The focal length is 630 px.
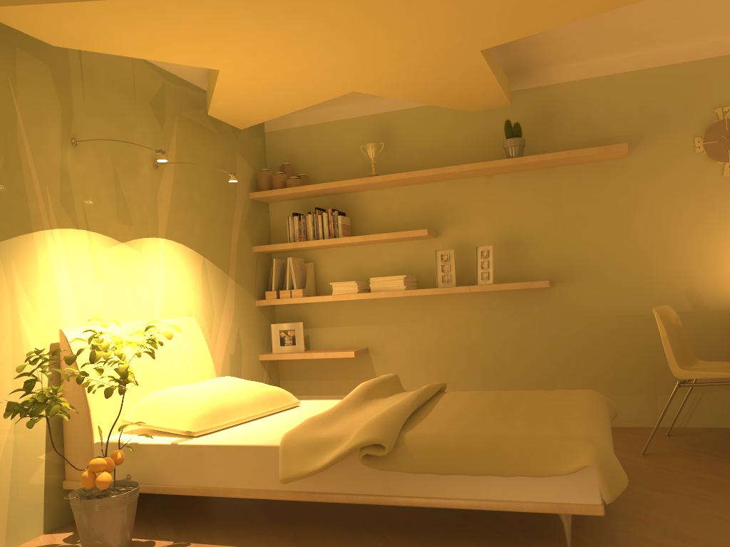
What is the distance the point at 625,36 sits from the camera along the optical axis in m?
3.78

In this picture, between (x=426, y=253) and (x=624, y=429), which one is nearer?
(x=624, y=429)

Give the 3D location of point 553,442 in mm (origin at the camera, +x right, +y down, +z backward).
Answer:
(633, 568, -2121)

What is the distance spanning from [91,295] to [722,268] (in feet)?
12.0

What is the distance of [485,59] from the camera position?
3.33 metres

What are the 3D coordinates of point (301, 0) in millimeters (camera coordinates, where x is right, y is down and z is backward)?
(-257, -1102, -2549)

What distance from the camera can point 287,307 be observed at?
4901mm

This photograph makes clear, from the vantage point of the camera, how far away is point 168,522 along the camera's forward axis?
9.22 feet

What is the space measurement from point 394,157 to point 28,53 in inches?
97.8

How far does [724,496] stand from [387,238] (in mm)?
2451

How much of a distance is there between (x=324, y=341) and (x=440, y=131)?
1.78 metres

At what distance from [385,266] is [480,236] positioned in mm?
728

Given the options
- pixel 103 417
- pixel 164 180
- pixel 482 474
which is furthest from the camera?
pixel 164 180

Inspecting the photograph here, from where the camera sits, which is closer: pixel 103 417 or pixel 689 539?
pixel 689 539

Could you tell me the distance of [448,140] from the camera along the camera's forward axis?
14.8 ft

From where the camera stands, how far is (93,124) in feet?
10.6

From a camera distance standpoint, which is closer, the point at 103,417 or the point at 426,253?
the point at 103,417

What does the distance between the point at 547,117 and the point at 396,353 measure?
1.96 meters

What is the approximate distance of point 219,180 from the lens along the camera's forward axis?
14.2 feet

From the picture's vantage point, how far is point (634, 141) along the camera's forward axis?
13.4 feet

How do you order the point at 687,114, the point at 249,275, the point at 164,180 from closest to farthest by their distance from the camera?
the point at 164,180
the point at 687,114
the point at 249,275

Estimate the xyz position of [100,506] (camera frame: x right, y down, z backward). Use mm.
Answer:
(-988, 874, -2366)

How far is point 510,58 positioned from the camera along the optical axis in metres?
4.02
